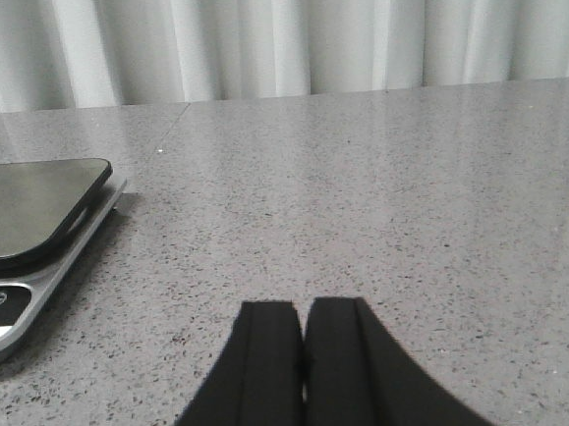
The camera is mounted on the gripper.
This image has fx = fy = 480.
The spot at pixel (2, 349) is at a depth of 22.4 centimetres.
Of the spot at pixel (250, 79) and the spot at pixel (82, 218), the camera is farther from the spot at pixel (250, 79).
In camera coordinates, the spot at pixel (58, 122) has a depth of 63.4 centimetres.
